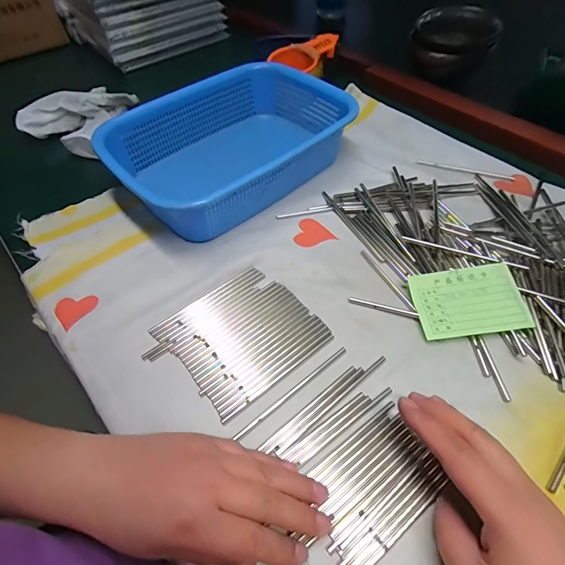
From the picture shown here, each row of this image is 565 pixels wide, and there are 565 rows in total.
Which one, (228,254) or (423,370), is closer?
(423,370)

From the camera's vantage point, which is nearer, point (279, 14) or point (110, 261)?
point (110, 261)

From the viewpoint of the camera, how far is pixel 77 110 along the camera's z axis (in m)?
0.512

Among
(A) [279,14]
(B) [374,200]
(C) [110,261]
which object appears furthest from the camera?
(A) [279,14]

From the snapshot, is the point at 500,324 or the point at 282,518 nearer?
the point at 282,518

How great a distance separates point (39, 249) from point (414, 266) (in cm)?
41.3

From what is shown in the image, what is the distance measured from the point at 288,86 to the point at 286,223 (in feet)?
0.814

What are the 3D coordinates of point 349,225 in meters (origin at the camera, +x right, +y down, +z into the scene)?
(0.078, -0.066, 0.391)

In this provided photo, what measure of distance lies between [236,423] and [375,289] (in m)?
0.182

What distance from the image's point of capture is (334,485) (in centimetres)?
24.0

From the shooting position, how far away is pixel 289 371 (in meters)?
0.292

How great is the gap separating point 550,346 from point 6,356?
1.880 metres

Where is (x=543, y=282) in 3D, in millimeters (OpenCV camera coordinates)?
(255, 0, 329)

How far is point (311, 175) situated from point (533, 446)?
35.2cm

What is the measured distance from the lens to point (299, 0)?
40.29 inches

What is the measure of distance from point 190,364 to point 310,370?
10.7 centimetres

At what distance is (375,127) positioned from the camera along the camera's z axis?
1.639ft

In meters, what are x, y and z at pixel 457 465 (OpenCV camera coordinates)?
(0.104, 0.108, 0.200)

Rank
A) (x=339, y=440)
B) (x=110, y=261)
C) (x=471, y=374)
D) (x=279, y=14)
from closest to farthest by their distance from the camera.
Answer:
1. (x=339, y=440)
2. (x=471, y=374)
3. (x=110, y=261)
4. (x=279, y=14)

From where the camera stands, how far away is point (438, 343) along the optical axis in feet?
0.985

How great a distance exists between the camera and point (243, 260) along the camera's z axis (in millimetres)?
361

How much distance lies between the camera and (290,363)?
0.296 m

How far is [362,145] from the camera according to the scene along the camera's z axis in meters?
0.474
